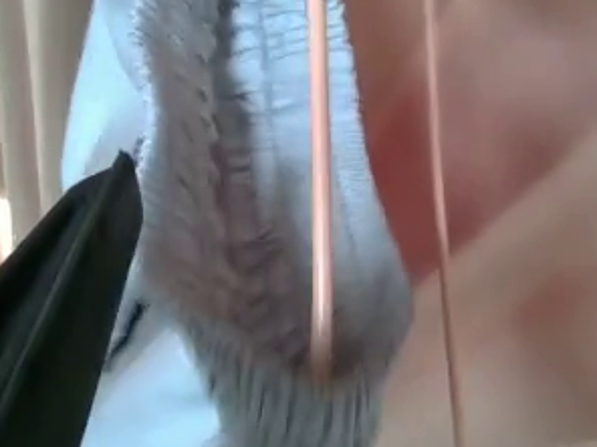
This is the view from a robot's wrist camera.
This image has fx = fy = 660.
Which is the more faraway one, the surface at 515,69 or the surface at 483,236? Answer in a sentence.
The surface at 483,236 is deeper.
What is the distance between the camera and the surface at 521,35? Tell me briefly.
35.0 cm or so.
How far away does the surface at 541,158 sit from the point where this was shot? Answer in a sentence.
The camera is 41.3 cm from the surface at 541,158.
How far does the camera sit from the surface at 585,65? Tell me briefly.
Depth: 35.0 cm.
